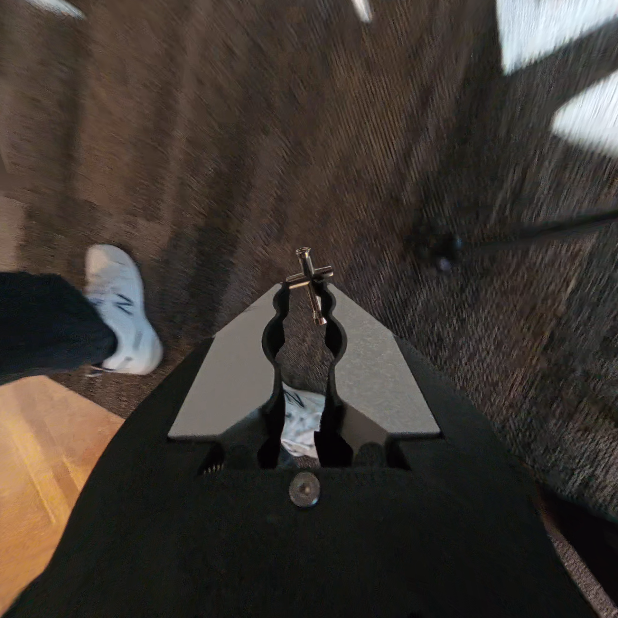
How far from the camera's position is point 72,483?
80.2 centimetres

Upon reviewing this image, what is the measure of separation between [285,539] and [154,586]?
2.0 cm

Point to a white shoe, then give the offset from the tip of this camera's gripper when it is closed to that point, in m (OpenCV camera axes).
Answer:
(124, 311), offset (-0.406, 0.018, 0.418)

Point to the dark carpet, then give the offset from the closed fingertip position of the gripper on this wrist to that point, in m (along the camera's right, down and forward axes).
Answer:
(476, 348), offset (0.285, 0.079, 0.284)

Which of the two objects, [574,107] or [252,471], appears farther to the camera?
[574,107]

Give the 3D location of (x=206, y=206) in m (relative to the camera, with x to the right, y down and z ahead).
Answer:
(-0.210, -0.211, 0.533)

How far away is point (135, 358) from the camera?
0.577 metres

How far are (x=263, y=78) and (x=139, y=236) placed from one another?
0.411 metres

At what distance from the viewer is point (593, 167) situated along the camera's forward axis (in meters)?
0.368

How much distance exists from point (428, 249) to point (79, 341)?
2.160 ft

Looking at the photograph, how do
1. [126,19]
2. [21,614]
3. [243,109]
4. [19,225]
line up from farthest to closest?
[19,225] → [126,19] → [243,109] → [21,614]

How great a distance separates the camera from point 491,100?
0.388 meters

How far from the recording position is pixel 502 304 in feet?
1.379

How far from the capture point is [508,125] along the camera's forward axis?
0.387 m

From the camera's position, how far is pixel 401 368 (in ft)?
0.270

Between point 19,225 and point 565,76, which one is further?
point 19,225

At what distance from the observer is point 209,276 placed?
54.9cm

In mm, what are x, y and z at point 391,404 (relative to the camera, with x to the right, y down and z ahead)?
(22, 26, 71)

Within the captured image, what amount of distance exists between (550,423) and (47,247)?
114.6 centimetres
